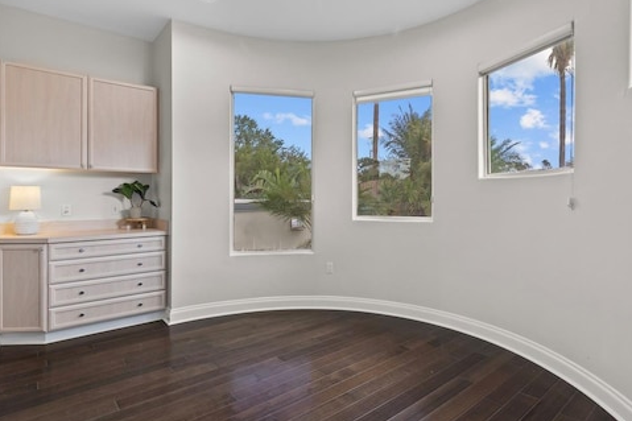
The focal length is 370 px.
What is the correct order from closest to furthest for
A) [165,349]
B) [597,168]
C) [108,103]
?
[597,168] < [165,349] < [108,103]

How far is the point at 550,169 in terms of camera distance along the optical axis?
2.40 m

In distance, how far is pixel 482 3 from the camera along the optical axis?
9.51 ft

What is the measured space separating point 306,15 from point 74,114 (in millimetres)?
2226

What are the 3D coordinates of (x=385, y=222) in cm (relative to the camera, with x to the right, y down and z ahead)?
(72, 12, 364)

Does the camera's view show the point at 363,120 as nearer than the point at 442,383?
No

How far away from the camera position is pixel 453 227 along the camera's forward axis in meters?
3.17

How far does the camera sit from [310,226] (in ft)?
13.2

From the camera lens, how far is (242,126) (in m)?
3.92

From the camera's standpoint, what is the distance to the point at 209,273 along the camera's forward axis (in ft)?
12.3

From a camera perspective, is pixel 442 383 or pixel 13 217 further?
pixel 13 217

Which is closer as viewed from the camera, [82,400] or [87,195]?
[82,400]

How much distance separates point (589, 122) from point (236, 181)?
310cm

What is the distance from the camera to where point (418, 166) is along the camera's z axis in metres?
3.52

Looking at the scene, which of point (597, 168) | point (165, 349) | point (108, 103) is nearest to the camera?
point (597, 168)

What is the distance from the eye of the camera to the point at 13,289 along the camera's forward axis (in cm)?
315

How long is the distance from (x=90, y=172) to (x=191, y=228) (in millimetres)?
1128

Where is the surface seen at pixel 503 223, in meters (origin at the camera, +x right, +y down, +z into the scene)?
(1.48, 0.10, 2.73)

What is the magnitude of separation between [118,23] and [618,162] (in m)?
4.24

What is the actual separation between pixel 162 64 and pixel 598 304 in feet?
13.5

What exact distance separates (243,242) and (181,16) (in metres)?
2.21

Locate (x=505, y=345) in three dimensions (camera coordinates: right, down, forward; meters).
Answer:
(1.49, 1.05, 2.71)

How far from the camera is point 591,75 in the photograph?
2.06 metres
